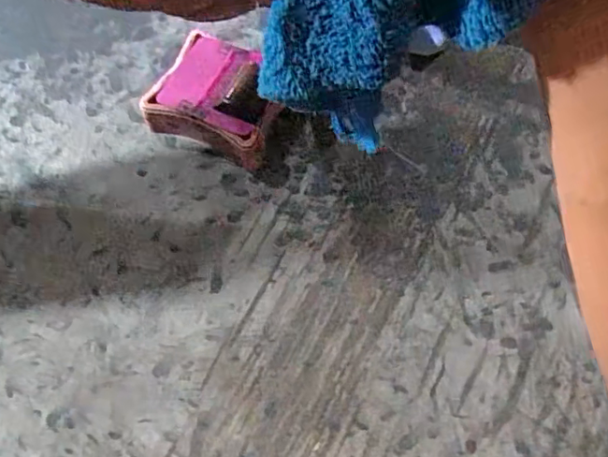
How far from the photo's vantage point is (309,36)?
232 millimetres

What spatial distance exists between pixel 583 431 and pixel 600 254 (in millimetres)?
224

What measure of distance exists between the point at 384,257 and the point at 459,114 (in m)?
0.154

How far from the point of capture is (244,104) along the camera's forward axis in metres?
0.496

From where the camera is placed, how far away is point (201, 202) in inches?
19.11

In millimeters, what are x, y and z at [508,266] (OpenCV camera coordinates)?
(163, 30, 446)

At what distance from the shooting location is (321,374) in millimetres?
418

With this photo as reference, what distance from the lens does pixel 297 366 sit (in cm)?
42.1

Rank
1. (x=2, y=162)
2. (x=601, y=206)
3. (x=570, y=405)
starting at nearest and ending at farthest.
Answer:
(x=601, y=206)
(x=570, y=405)
(x=2, y=162)

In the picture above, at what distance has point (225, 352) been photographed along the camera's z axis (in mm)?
429

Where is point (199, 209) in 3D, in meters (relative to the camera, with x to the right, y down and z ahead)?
(-0.090, -0.016, 0.482)

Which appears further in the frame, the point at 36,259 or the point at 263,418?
the point at 36,259

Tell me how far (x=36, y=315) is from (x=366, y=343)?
261 millimetres

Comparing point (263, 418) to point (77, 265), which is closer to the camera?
point (263, 418)

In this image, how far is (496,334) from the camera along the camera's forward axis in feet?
1.388

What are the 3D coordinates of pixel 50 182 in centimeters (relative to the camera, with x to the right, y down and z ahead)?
(-22.6, -4.1, 50.0)

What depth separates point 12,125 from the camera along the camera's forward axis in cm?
52.3

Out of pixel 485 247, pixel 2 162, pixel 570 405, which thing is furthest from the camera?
pixel 2 162

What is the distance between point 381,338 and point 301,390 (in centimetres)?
7.1

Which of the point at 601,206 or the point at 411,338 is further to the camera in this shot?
the point at 411,338

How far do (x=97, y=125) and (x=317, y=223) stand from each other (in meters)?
0.229

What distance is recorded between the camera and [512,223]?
0.460 m
